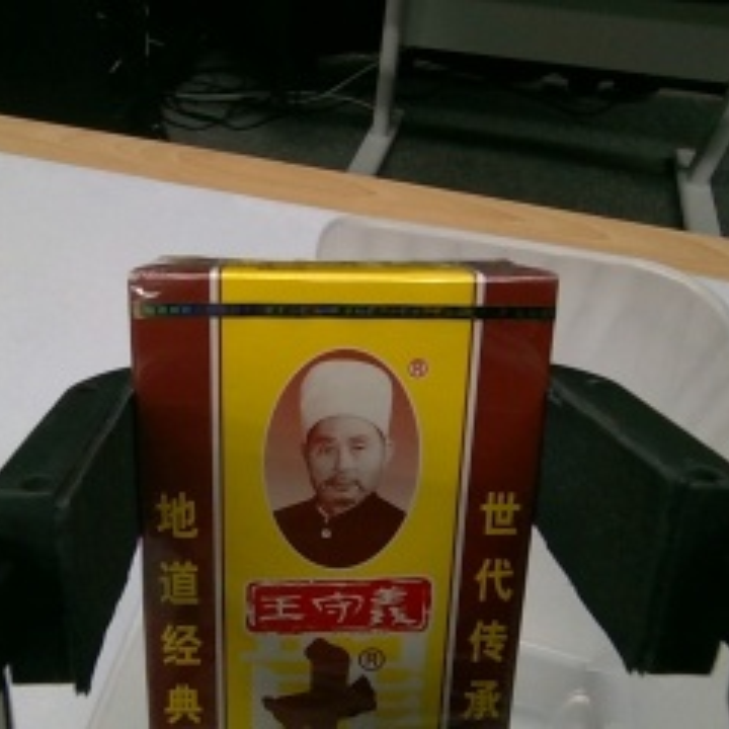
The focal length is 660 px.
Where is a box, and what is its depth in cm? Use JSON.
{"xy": [341, 378], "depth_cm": 8.7}
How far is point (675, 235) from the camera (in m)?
0.39
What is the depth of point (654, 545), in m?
0.07
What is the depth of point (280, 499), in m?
0.09
